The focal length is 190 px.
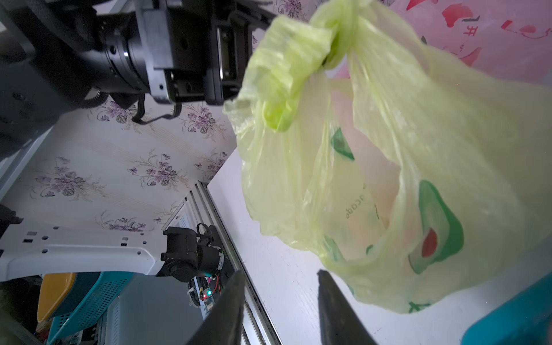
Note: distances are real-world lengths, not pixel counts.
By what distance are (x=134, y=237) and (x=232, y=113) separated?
1.106 feet

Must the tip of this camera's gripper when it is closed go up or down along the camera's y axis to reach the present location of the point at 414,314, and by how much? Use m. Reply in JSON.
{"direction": "down", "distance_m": 0.122}

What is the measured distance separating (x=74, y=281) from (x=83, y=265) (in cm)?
47.0

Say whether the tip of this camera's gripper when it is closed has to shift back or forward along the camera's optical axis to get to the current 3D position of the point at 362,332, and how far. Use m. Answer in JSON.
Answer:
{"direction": "back", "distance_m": 0.035}

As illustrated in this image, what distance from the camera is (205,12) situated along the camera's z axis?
0.382 feet

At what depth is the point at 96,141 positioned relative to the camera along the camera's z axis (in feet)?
1.656

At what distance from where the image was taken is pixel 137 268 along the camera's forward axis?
334 millimetres

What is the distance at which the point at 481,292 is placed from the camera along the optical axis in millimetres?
227

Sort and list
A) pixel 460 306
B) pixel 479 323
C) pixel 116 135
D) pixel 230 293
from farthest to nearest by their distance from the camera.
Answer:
1. pixel 116 135
2. pixel 460 306
3. pixel 479 323
4. pixel 230 293

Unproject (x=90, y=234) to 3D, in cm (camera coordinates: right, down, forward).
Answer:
(-29.2, 9.2, 30.1)

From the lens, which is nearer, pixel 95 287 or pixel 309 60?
pixel 309 60

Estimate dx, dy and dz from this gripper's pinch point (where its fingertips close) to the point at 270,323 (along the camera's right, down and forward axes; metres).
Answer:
(-0.015, 0.216, 0.267)

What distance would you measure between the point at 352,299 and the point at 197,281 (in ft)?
1.111

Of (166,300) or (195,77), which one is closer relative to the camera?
(195,77)

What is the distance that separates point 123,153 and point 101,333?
0.585 metres

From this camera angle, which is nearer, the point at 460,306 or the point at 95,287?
the point at 460,306

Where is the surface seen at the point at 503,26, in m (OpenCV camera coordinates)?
(0.370, -0.222, 0.317)

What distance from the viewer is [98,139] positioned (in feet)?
1.655

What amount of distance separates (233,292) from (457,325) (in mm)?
300

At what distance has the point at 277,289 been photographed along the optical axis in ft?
1.225

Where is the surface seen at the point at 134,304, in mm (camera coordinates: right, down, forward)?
(-454, 394, 612)

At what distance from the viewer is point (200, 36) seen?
12.2cm

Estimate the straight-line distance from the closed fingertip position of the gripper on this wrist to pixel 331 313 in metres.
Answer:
0.031

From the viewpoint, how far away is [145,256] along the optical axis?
0.336 metres

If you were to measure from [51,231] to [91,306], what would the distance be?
55.4 centimetres

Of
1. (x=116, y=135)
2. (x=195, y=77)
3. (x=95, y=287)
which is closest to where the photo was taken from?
(x=195, y=77)

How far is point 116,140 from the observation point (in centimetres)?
52.7
